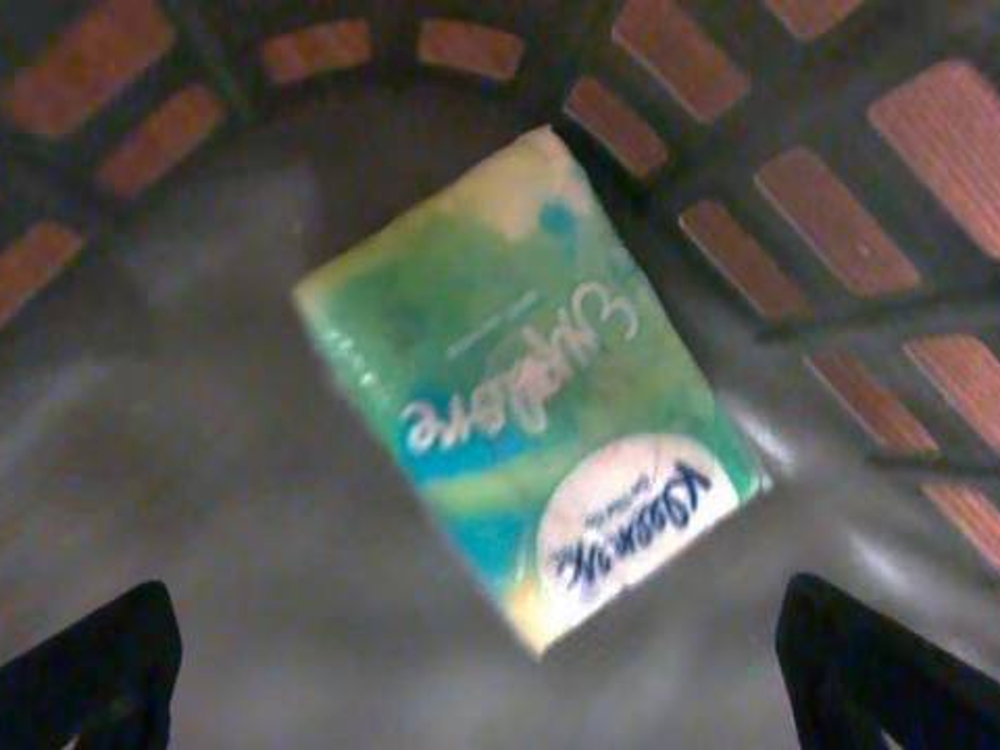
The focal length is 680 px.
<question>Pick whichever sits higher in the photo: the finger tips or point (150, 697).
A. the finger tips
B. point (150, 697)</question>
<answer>A</answer>
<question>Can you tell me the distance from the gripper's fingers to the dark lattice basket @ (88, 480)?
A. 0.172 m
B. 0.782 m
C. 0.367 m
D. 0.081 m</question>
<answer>D</answer>
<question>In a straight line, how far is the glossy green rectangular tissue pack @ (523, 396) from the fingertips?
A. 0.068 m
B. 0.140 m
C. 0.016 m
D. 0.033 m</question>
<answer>D</answer>
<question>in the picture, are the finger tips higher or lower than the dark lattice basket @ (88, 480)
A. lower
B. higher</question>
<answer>A</answer>
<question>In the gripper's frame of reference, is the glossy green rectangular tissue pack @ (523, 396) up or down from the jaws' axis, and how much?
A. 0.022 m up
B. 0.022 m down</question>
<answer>A</answer>
